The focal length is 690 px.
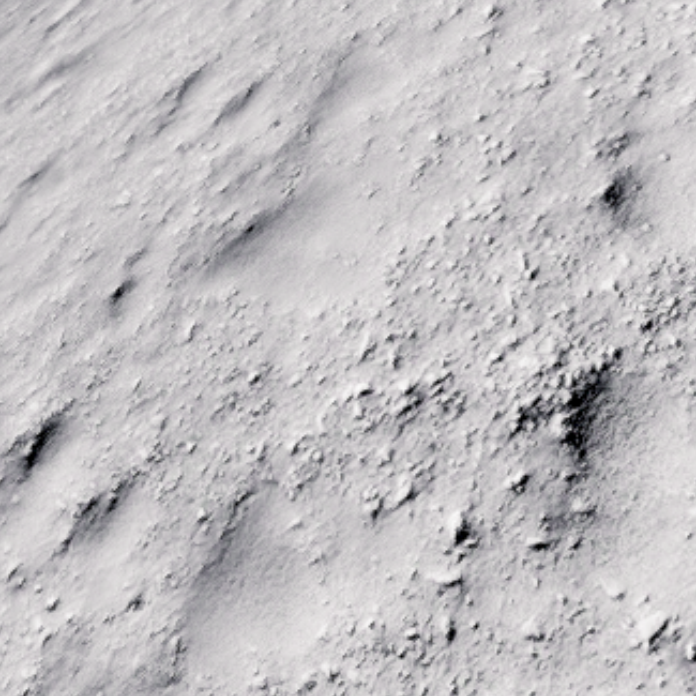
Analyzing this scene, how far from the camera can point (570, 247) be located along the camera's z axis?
4.05 meters

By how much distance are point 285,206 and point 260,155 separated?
0.86 metres

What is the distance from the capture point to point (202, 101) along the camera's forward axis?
7.12m

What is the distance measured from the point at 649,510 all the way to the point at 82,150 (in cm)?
713

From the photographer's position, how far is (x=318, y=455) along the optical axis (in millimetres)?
4199

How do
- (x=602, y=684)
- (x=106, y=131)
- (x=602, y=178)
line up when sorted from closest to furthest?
(x=602, y=684) → (x=602, y=178) → (x=106, y=131)

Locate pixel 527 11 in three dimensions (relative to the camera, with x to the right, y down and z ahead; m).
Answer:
(1.40, -2.65, 5.31)

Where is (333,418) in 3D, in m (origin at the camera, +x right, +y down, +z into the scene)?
(-0.10, 0.43, 4.28)

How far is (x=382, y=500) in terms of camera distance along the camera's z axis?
3838 mm

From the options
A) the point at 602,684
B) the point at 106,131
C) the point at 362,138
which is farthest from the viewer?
the point at 106,131

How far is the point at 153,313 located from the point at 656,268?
149 inches

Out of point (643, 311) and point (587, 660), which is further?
point (643, 311)

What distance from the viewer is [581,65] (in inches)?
187

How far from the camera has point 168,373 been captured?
17.0 feet

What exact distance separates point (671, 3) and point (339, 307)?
120 inches

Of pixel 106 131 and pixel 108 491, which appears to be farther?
pixel 106 131

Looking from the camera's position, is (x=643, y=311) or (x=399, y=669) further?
(x=643, y=311)

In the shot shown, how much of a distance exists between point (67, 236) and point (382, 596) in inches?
204

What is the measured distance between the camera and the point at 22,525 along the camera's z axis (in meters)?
5.03

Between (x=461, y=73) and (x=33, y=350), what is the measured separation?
4.43 meters

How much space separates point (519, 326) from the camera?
396 cm

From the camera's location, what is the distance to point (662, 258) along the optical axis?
3.74 metres

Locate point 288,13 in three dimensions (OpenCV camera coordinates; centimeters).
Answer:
(-67, -366, 725)
